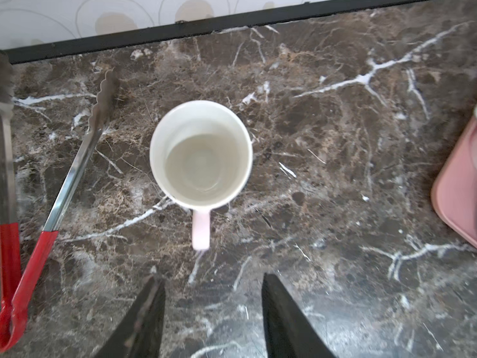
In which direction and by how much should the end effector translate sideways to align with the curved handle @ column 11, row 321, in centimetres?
Left: 21.5 centimetres.
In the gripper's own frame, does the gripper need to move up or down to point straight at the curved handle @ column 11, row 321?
Down.
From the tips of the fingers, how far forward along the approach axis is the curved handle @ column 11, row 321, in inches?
3.0 inches.
